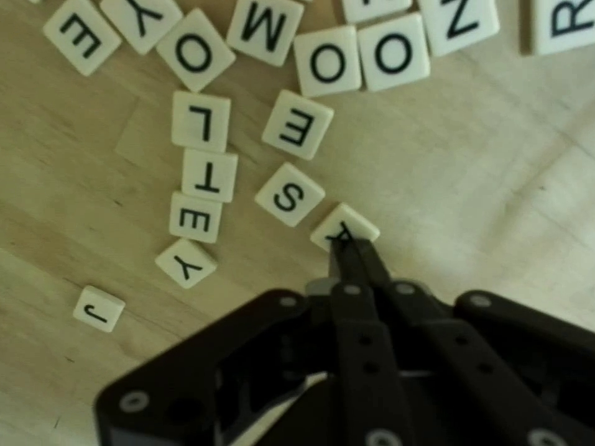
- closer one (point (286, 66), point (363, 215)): point (286, 66)
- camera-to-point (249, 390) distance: 11cm
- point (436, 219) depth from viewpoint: 17cm
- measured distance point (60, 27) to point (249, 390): 12cm
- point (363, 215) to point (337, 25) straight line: 7cm
